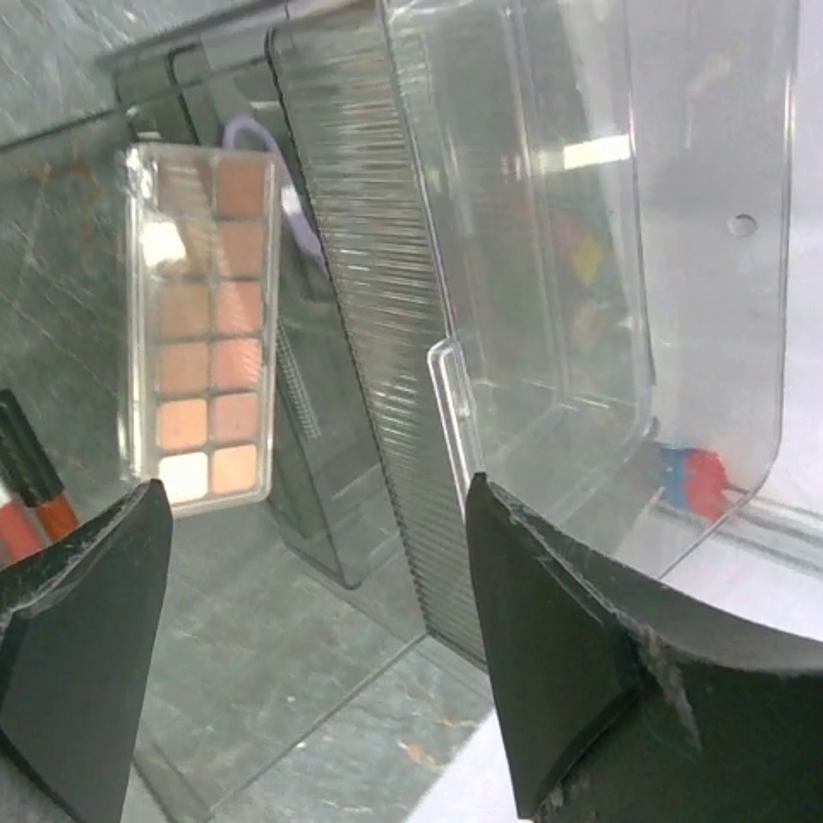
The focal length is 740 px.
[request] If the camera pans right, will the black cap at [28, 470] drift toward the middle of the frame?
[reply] no
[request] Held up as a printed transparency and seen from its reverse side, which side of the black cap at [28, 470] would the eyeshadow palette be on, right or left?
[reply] left
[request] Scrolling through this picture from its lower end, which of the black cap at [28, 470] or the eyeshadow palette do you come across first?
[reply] the black cap
